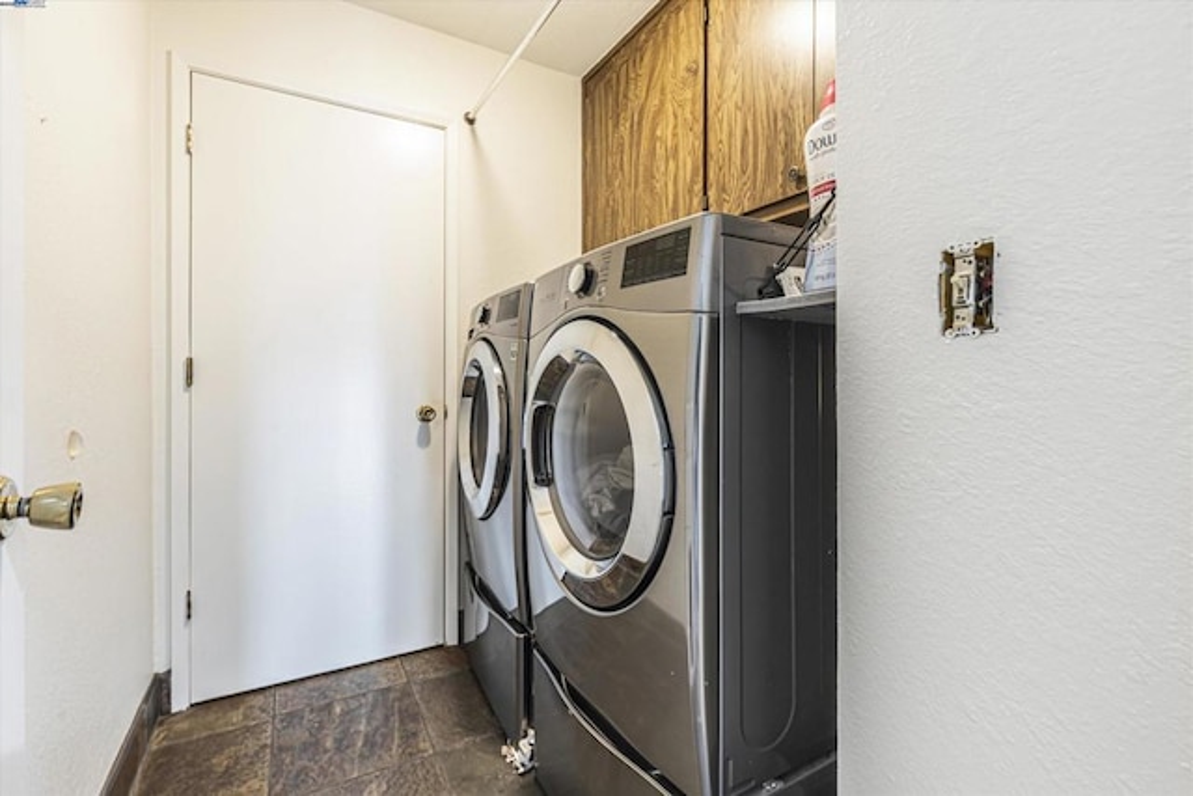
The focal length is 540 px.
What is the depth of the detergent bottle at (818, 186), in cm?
79.4
